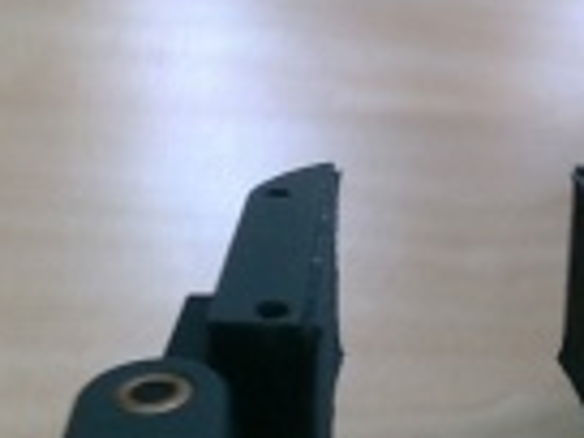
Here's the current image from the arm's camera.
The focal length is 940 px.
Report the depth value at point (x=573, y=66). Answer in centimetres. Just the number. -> 42.5
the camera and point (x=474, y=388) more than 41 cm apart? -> nope
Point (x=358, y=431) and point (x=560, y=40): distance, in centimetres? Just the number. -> 29.3
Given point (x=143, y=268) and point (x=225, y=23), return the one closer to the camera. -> point (x=143, y=268)
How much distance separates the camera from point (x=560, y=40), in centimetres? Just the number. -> 44.8
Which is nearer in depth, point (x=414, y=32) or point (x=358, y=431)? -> point (x=358, y=431)
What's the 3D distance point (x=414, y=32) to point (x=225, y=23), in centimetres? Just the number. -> 9.0
